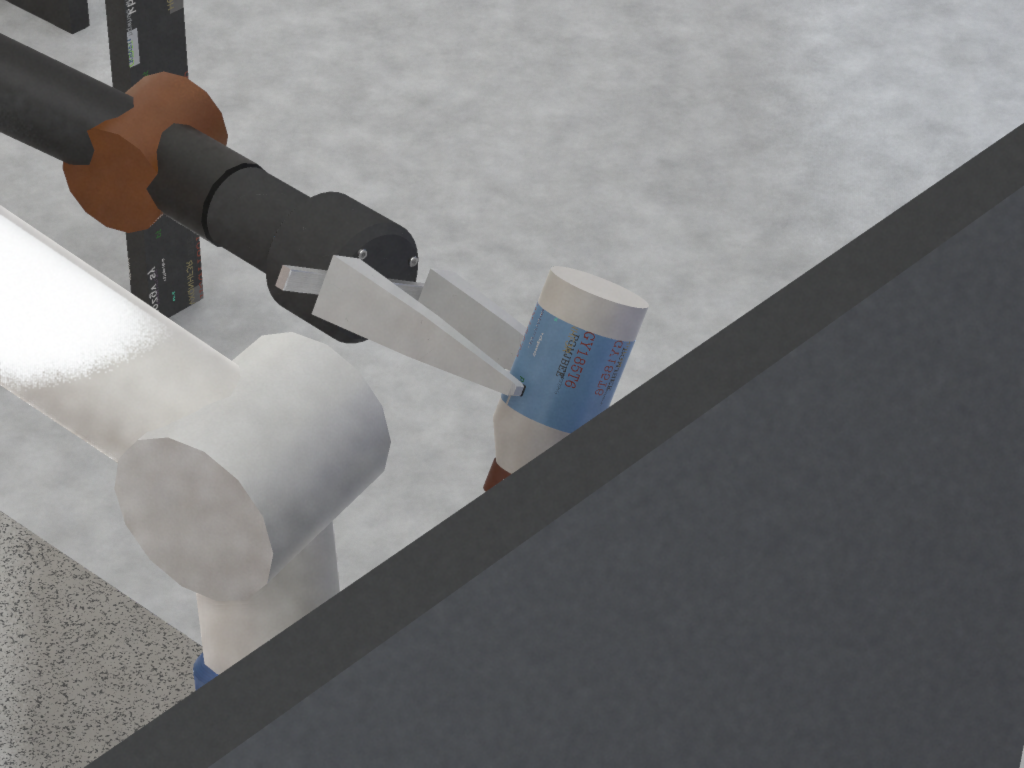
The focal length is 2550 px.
What's the z-distance of the bottle at (564,365) from the camera?
1044 mm.
What is the true 3D distance from the point at (707,617) to the bottle at (564,365)?
338 mm.
Which is nearer to the camera, would you say: the point at (168,129) or the point at (30,335)?
The point at (30,335).
Looking at this photo, what's the depth of the point at (352,307)?
1093 mm.
Along the optical axis, what's the offset from the point at (120,78) to the point at (305,31)?
774 mm.
How far away does the point at (707,617) sit from the point where this was shot?
716 mm.
